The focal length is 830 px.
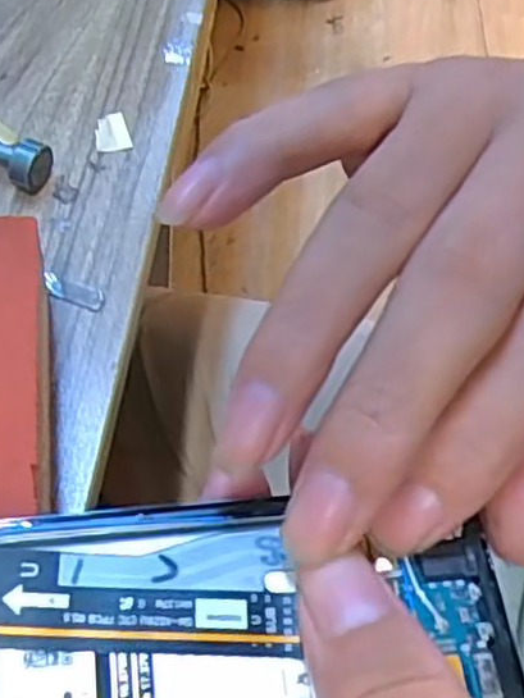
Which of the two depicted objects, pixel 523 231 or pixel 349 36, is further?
pixel 349 36

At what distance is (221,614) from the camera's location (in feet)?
0.53

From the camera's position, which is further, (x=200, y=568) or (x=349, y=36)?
(x=349, y=36)

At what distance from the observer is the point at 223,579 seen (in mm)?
164

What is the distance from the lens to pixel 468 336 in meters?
0.15

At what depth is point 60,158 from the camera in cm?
30.8

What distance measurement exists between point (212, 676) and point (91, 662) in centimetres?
2.2

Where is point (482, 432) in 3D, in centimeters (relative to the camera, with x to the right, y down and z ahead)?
(4.1, 1.5, 15.9)

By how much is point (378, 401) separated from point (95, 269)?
0.16 m

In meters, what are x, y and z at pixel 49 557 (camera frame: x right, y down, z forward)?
(-0.041, 0.040, 0.160)

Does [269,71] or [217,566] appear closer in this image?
[217,566]

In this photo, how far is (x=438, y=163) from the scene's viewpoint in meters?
0.16

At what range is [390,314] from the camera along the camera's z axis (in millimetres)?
151

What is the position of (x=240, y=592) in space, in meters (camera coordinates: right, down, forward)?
(-0.004, 0.047, 0.163)

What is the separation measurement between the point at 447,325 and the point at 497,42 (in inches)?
61.45

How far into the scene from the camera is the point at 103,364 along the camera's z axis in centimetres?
26.4

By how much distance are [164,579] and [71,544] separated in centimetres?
1.9

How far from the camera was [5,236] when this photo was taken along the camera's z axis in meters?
0.24

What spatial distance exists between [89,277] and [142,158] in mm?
60

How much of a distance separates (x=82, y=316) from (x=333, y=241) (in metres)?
0.14

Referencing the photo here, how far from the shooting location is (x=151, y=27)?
35.4cm
